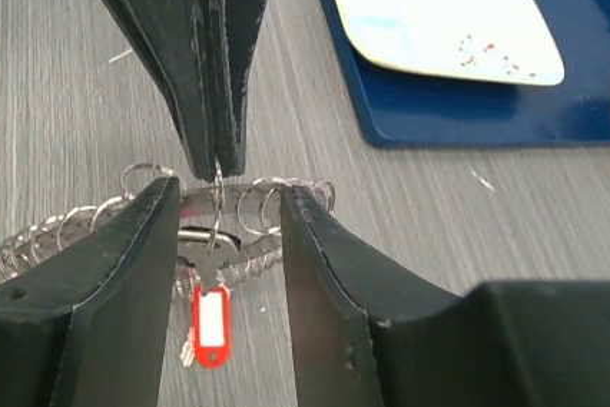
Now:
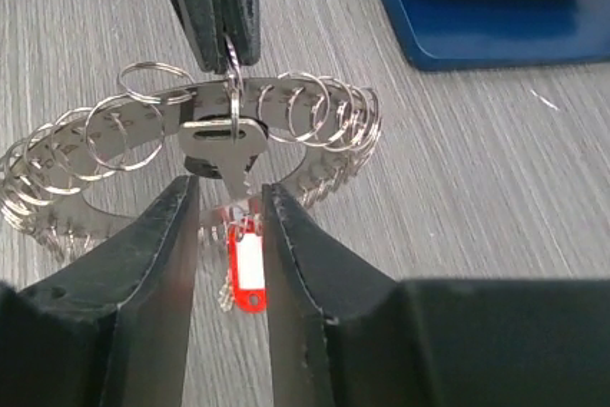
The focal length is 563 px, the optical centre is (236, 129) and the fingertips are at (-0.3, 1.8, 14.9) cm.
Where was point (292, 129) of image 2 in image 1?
[264, 220]
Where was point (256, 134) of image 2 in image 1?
[229, 248]
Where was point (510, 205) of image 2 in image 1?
[447, 277]
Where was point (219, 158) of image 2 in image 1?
[197, 258]
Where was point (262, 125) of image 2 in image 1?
[235, 240]
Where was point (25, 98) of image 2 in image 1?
[11, 155]
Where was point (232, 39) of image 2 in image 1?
[221, 159]
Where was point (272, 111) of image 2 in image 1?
[249, 207]
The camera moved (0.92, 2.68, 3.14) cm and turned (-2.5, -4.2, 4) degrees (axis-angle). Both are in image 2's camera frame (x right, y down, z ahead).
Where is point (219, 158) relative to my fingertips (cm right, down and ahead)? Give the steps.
Same point in image 1: (197, 258)
Lens distortion: small
Without the rotation = (197, 258) rotated by (2.5, 4.2, -4) degrees = (247, 233)
Shift in y = 233 − 158 = 75 px
Pixels from centre = 233 − 129 = 104 px
Depth = (focal length × move down − pixels from centre × move ahead) ÷ shift = (563 × 2.68 − 104 × 3.14) ÷ 75 = (1508.84 − 326.56) ÷ 75 = 1182.28 ÷ 75 = 15.8 cm
Right of the camera = (x − centre x) × depth ÷ focal length = (219 − 236) × 15.8 ÷ 563 = -0.5 cm
Down from the camera = (y − centre y) × depth ÷ focal length = (158 − 129) × 15.8 ÷ 563 = 0.8 cm
From the fingertips = (right, down, depth) − fingertips = (-0.5, 0.8, 15.8) − (-0.3, 1.8, 14.9) = (-0.2, -1.0, 0.9) cm
Is that point where the fingertips would close? maybe
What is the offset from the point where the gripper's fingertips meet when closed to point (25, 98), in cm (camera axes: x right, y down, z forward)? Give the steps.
Same point in image 1: (11, 155)
Lens distortion: small
Without the rotation = (11, 155) rotated by (2.5, 4.2, -4) degrees = (59, 144)
Shift in y = 144 − 98 = 46 px
Pixels from centre = 144 − 129 = 15 px
Depth = (focal length × move down − pixels from centre × move ahead) ÷ shift = (563 × 2.68 − 15 × 3.14) ÷ 46 = (1508.84 − 47.1) ÷ 46 = 1461.74 ÷ 46 = 31.8 cm
Right of the camera = (x − centre x) × depth ÷ focal length = (25 − 236) × 31.8 ÷ 563 = -11.9 cm
Down from the camera = (y − centre y) × depth ÷ focal length = (98 − 129) × 31.8 ÷ 563 = -1.8 cm
From the fingertips = (right, down, depth) − fingertips = (-11.9, -1.8, 31.8) − (-0.3, 1.8, 14.9) = (-11.6, -3.6, 16.9) cm
Is that point where the fingertips would close? no
